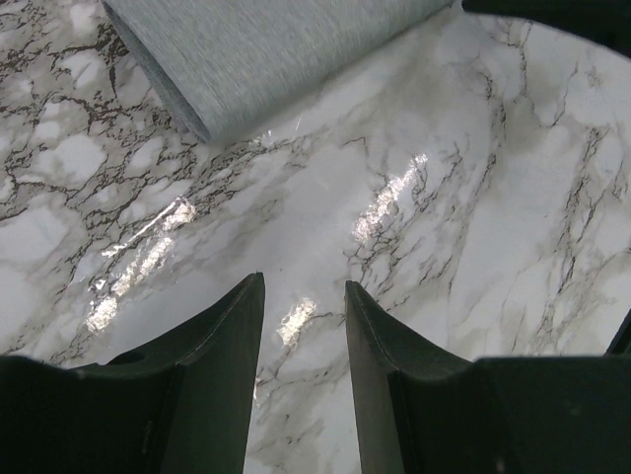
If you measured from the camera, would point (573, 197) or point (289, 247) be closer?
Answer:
Point (289, 247).
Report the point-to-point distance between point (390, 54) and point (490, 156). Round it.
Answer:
4 inches.
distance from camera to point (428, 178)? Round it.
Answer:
10 inches.
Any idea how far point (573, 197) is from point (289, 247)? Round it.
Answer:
8 inches.
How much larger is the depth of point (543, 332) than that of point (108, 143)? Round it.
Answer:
3 inches.
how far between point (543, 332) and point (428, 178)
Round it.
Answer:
6 inches.
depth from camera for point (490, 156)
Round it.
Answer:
10 inches.
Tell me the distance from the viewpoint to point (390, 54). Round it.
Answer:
9 inches.
